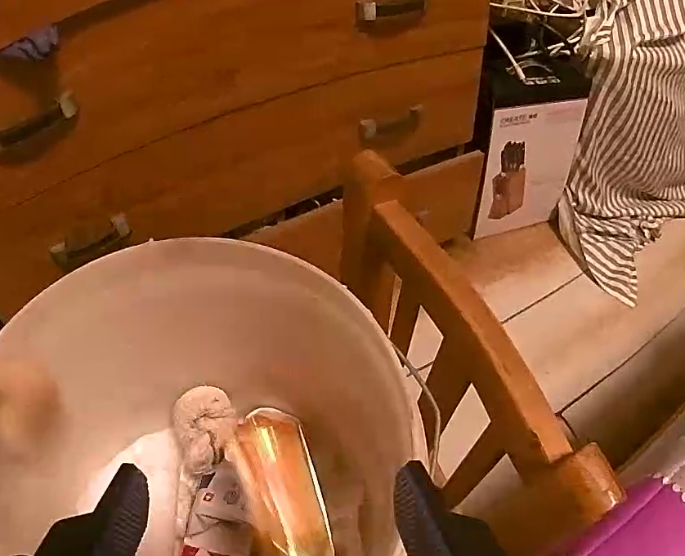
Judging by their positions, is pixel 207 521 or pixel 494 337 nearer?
pixel 494 337

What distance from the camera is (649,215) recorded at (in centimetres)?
99.5

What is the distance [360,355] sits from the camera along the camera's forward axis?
0.248 meters

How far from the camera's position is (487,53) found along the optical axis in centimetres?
71.5

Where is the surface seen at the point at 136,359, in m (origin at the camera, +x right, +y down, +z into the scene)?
(-0.136, 0.053, 0.311)

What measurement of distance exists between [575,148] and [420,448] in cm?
85.4

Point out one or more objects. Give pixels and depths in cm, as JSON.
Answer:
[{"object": "blurred amber wrapper", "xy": [284, 505], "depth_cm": 30.6}, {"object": "pale wad", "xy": [14, 411], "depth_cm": 23.1}]

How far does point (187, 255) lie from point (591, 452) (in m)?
0.231

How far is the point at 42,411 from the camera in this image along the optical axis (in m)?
0.256

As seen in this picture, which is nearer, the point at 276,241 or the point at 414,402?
the point at 414,402

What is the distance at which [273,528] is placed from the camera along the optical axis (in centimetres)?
30.1

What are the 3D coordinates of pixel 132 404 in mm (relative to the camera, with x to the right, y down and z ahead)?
(-151, 90, 332)

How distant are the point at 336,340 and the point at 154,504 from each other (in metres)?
0.198

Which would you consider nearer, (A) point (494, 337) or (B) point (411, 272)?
(A) point (494, 337)

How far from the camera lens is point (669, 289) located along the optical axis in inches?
36.25

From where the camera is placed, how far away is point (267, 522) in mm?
302

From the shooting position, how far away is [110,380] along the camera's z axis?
30.5cm

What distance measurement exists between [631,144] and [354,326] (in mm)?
899
